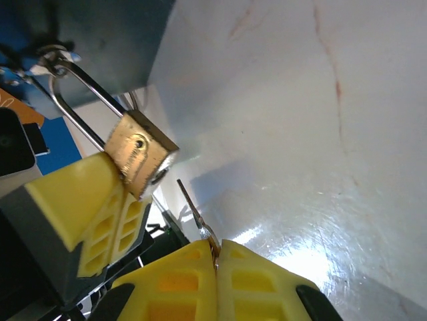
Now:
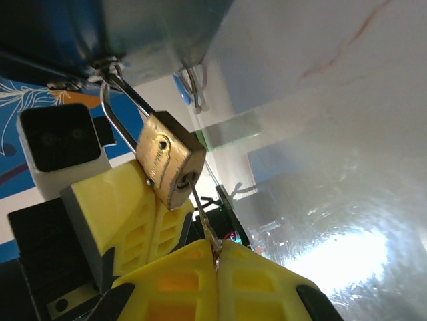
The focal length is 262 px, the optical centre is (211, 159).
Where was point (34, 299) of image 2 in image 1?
out of view
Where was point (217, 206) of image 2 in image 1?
[163, 231]
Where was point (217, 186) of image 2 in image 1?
[164, 212]
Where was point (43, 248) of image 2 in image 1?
out of view
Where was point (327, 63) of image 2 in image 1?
[247, 16]
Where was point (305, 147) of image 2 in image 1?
[239, 101]
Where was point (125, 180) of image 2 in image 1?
moved
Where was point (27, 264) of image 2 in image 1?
out of view
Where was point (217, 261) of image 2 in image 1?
on the gripper
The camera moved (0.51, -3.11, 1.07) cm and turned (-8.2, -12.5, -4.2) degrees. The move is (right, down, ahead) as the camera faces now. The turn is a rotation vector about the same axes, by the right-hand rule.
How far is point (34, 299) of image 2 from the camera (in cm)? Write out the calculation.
In image 1: out of view, so can't triangulate
Depth by eye ~ 13.7 cm
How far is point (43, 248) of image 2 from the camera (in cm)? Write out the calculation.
In image 1: out of view, so can't triangulate
Depth by eye ~ 14.5 cm
